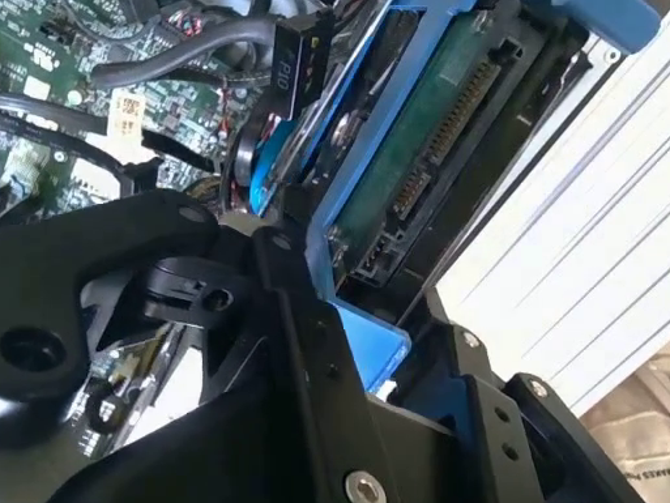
i need the depth for the point at (229, 64)
Tell me briefly. Answer: Roughly 312 mm.
i need the depth for the point at (102, 184)
Tell me briefly. Answer: Roughly 338 mm.
i need the depth for the point at (20, 454)
Tell me briefly. Answer: Roughly 59 mm.
i need the depth for the point at (588, 282)
Tell me briefly. Answer: Roughly 405 mm.
i need the depth for the point at (365, 205)
Tell me briefly. Answer: Roughly 133 mm.
i need the depth for the point at (5, 305)
Tell me briefly. Answer: Roughly 65 mm.
